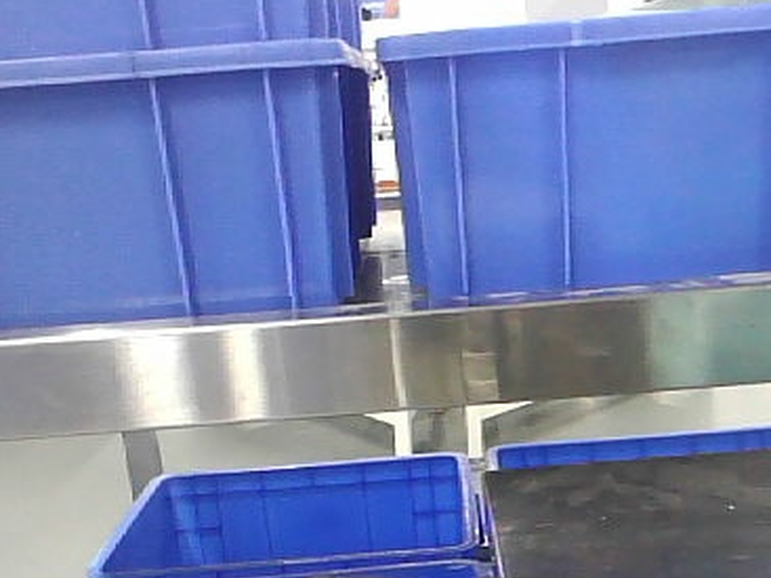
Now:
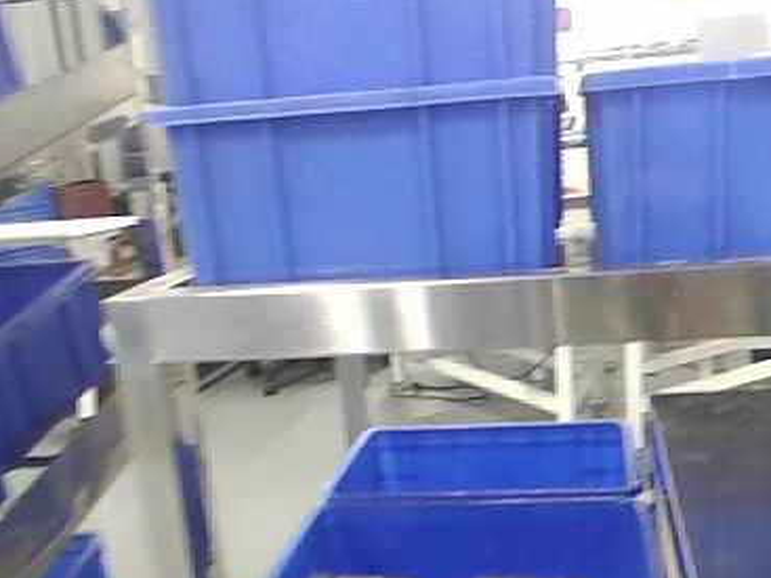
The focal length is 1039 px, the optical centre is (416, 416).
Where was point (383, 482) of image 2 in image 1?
[179, 540]
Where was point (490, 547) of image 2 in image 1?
out of view
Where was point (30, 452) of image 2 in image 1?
out of view
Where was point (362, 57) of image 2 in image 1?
[57, 7]
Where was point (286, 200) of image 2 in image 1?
out of view
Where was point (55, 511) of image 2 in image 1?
out of view
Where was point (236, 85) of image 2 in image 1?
out of view
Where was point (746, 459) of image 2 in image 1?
out of view
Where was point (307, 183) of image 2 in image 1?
out of view
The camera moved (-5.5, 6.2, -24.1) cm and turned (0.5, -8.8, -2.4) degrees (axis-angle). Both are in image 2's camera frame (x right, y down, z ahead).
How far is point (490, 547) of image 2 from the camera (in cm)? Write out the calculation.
In image 1: out of view, so can't triangulate
Estimated depth ~ 135.4 cm
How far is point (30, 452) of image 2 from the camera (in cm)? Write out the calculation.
In image 1: out of view, so can't triangulate
Estimated depth ~ 135.1 cm
